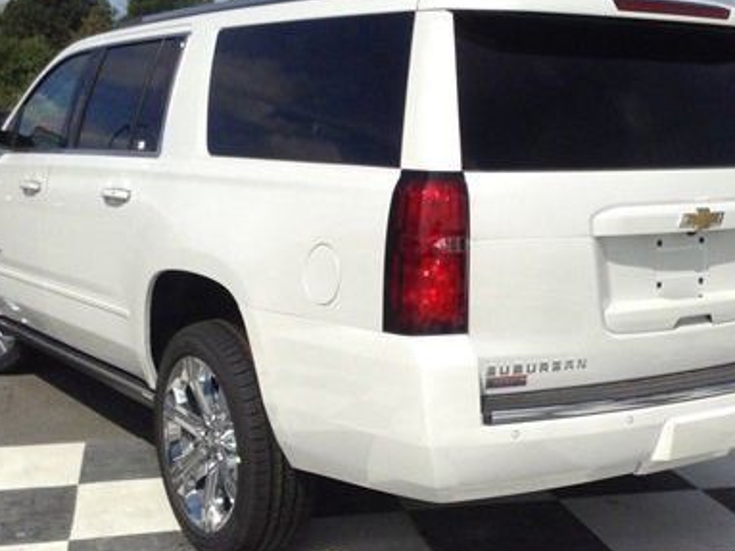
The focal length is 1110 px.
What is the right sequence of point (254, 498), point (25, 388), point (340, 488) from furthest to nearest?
point (25, 388) > point (340, 488) > point (254, 498)

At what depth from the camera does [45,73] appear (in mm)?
5548

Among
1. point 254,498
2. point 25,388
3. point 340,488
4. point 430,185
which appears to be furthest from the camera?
point 25,388

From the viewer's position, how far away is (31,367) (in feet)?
21.7

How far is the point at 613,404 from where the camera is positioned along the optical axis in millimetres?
3238

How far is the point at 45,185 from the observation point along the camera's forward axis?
5.07m

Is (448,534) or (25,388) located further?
(25,388)

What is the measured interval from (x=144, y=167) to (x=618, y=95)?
6.00 ft

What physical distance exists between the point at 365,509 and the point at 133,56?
2.09m

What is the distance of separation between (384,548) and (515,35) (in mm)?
1914

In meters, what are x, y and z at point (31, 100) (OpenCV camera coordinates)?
(-1.68, -0.87, 5.65)

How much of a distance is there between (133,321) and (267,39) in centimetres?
123

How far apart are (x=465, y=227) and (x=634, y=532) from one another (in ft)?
5.88

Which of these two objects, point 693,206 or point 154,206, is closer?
point 693,206

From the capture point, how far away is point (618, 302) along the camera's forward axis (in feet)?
10.8

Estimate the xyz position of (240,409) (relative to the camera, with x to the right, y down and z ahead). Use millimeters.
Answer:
(-407, 433, 3601)

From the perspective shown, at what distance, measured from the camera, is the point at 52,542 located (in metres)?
4.11

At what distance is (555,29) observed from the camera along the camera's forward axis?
3.32m

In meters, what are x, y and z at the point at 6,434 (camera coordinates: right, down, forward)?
(-1.72, 0.76, 5.40)

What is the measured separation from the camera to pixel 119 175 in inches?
173

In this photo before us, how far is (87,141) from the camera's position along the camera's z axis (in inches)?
192

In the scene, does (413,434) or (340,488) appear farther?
(340,488)

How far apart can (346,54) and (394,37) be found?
23 cm
